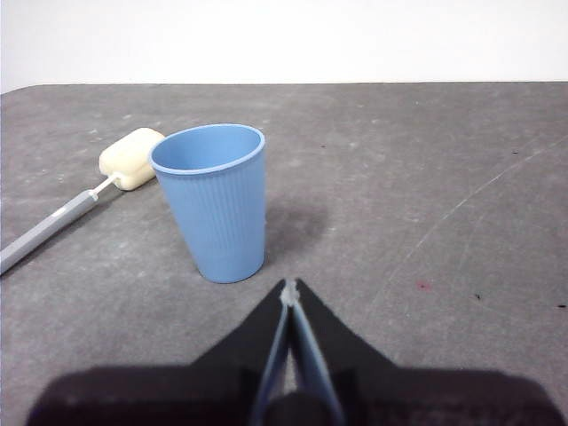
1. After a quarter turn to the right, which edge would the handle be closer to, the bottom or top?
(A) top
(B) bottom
(A)
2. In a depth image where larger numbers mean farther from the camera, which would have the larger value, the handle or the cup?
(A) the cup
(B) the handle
(B)
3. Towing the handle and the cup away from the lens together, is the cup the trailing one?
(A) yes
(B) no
(A)
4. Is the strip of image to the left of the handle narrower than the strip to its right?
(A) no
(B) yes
(B)
